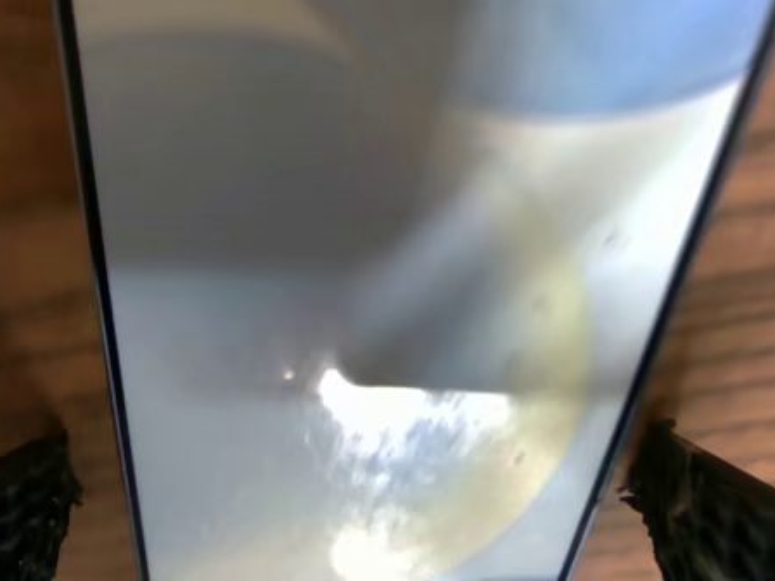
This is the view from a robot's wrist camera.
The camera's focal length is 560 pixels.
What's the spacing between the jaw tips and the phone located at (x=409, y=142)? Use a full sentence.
Right now, the phone located at (x=409, y=142) is 5.6cm from the gripper tips.

